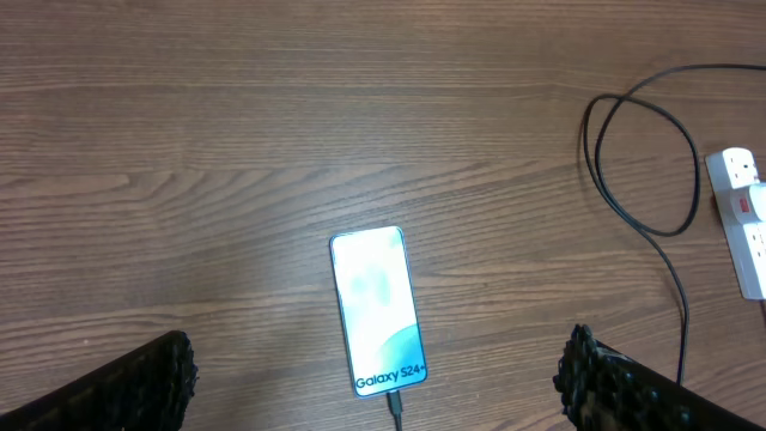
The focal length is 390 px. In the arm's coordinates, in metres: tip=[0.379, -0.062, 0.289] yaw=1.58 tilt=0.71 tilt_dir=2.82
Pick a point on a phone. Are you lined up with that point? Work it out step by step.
Phone: at (374, 283)
Where the gripper would land if it went straight down: (300, 311)
Offset right in the picture: about 0.069 m
Offset up in the picture: about 0.027 m
Picture right, in the arm's axes = (cos(yaw), sin(yaw)) = (cos(1.58), sin(1.58)) = (-0.009, 1.000)
Picture up, in the arm's axes = (-sin(yaw), cos(yaw)) = (-1.000, -0.009)
Move = offset right * picture right + offset up * picture up = 0.069 * (-0.009, 1.000) + 0.027 * (-1.000, -0.009) = (-0.028, 0.069) m
Target = tip + move = (0.379, -0.062) + (-0.028, 0.069) = (0.351, 0.007) m
Distance to move = sqrt((-0.028)^2 + 0.069^2) = 0.074 m
Lined up (within 0.02 m)? 0.074 >= 0.02, so no
